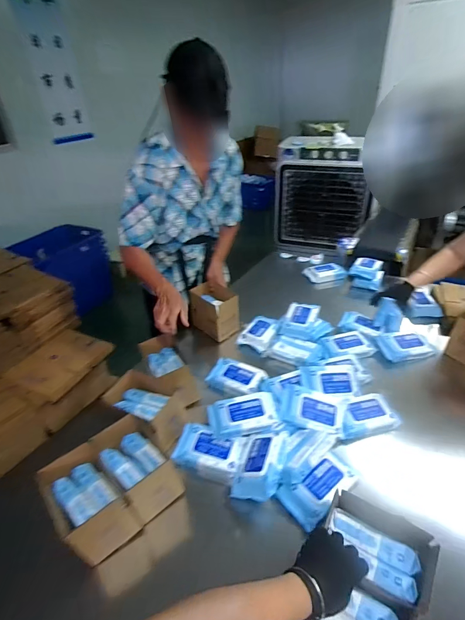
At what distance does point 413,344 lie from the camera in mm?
1103

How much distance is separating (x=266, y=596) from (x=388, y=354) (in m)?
0.865

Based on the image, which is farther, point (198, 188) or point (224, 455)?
point (198, 188)

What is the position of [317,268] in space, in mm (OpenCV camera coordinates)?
(412, -204, 1624)

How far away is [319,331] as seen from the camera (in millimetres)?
1229

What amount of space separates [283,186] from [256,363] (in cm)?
167.6

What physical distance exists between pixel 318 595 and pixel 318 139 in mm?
2600

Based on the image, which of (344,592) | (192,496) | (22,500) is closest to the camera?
(344,592)

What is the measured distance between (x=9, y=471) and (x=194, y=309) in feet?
2.416

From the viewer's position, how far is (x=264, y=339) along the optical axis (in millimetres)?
1190

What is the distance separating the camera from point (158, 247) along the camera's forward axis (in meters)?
1.209

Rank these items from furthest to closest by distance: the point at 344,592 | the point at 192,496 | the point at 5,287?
the point at 5,287, the point at 192,496, the point at 344,592

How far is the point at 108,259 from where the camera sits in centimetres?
255.3

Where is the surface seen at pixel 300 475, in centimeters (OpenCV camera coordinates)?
(15.3, 37.0, 74.7)

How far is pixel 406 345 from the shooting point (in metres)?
1.103

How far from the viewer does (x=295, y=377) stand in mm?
1013

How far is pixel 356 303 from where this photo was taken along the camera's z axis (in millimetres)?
1518

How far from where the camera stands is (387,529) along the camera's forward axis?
0.609m

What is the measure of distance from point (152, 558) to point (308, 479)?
1.374 ft

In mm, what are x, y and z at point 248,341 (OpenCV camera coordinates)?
(55, 114, 1187)

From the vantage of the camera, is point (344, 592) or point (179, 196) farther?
point (179, 196)

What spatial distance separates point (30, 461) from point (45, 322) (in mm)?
424

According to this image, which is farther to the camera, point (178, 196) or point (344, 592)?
point (178, 196)
